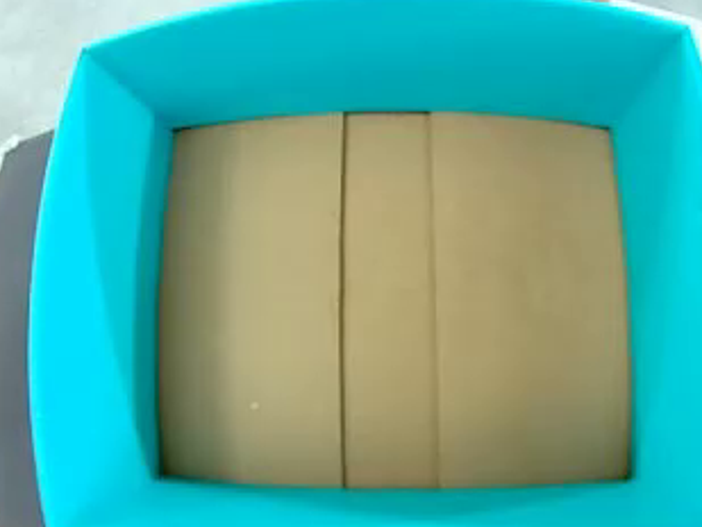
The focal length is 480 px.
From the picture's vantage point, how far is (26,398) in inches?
14.24

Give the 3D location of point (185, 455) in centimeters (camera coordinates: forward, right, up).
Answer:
(32.8, -12.9, -13.8)

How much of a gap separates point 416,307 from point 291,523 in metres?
0.166

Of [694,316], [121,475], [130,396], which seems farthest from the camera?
[130,396]

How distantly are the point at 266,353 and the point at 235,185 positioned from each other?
0.132 meters

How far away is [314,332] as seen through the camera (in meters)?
0.334

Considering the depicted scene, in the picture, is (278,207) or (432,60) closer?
(432,60)

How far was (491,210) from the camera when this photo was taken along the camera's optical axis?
33.8cm

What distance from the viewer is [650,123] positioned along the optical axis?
10.70 inches

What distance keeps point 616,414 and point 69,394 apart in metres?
0.365

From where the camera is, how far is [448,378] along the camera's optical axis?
317mm

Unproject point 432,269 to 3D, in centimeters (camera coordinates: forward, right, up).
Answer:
(33.4, 5.7, -0.4)

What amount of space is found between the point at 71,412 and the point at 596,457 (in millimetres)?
352

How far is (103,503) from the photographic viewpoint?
246mm

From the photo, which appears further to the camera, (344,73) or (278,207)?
(278,207)

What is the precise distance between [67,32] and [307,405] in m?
1.886

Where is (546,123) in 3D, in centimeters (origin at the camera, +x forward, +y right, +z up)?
(34.8, 14.8, 11.7)

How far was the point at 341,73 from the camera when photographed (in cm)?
31.6

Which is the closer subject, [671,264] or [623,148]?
[671,264]

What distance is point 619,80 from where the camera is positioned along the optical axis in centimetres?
28.0

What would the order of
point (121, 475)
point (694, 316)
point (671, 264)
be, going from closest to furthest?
point (694, 316)
point (671, 264)
point (121, 475)

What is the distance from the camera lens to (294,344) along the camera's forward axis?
0.334 meters

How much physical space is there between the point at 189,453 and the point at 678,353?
34.6cm
